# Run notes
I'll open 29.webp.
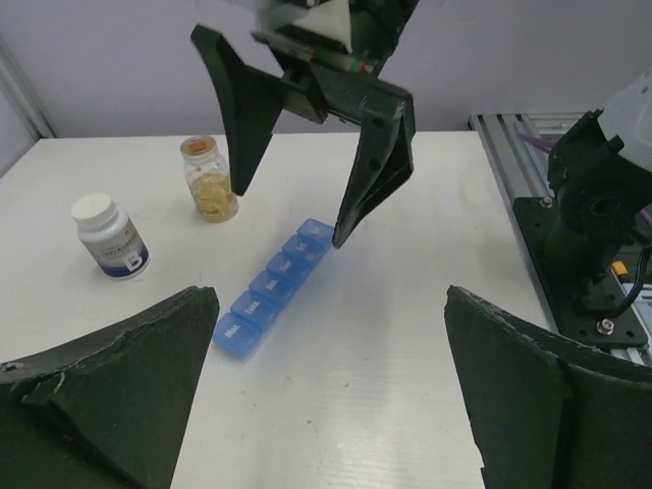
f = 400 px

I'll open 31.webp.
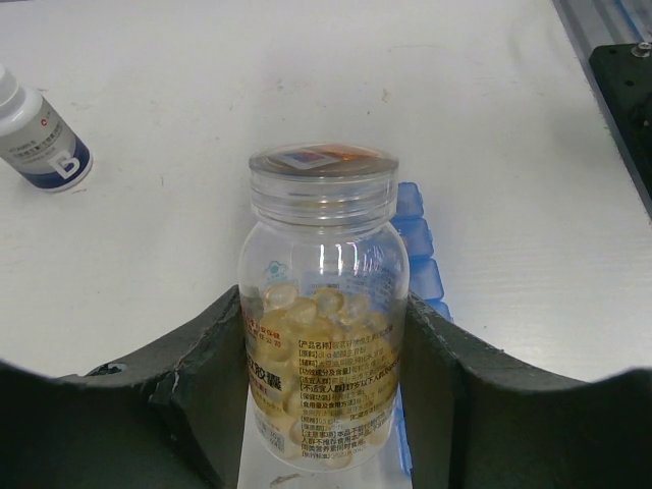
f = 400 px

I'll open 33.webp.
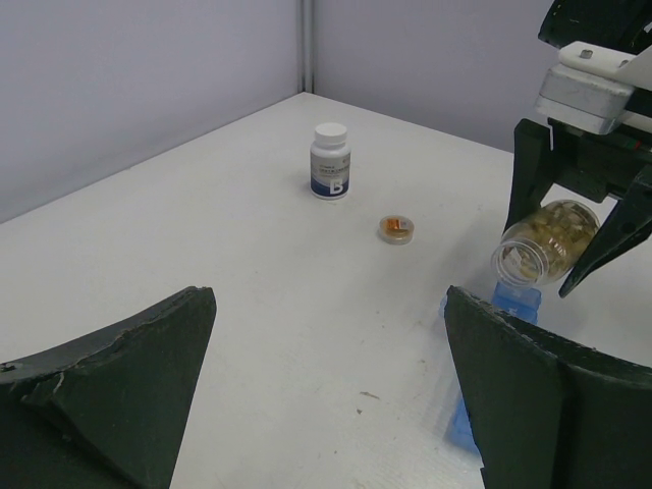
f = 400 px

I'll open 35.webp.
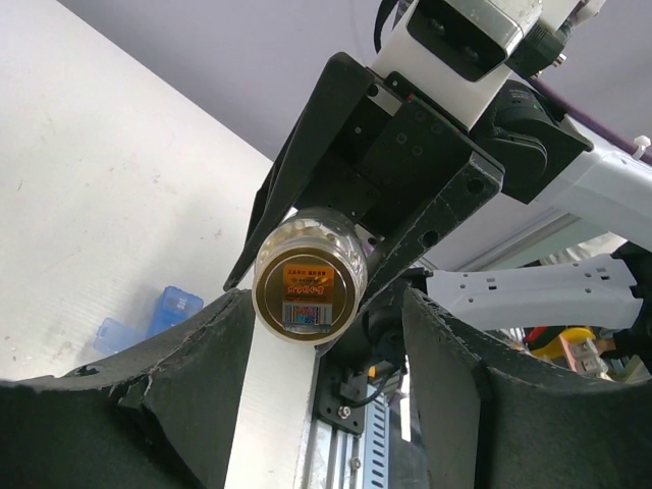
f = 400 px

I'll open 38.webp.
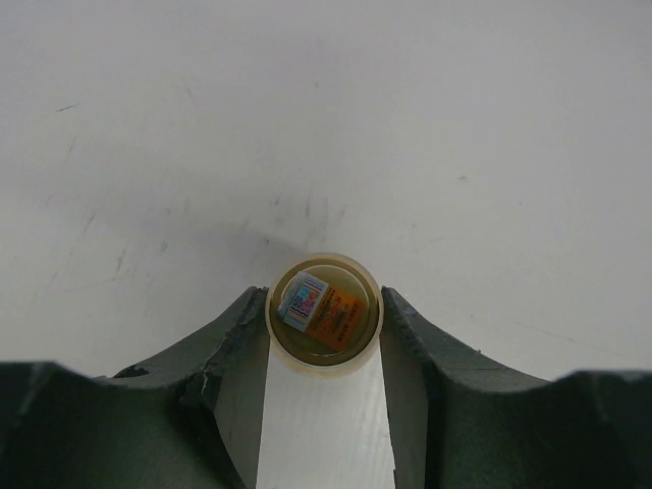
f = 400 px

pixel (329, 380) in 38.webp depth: 22.4 centimeters
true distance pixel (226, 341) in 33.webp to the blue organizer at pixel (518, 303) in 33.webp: 26.4 centimeters
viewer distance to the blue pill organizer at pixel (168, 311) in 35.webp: 36.3 centimeters
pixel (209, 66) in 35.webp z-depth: 59.1 centimeters
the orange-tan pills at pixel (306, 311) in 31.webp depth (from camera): 10.2 centimeters
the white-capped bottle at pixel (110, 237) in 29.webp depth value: 39.2 centimeters
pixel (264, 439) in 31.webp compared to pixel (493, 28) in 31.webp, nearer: pixel (264, 439) in 31.webp
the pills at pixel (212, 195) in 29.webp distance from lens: 46.1 centimeters
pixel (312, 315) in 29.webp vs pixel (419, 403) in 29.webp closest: pixel (419, 403) in 29.webp
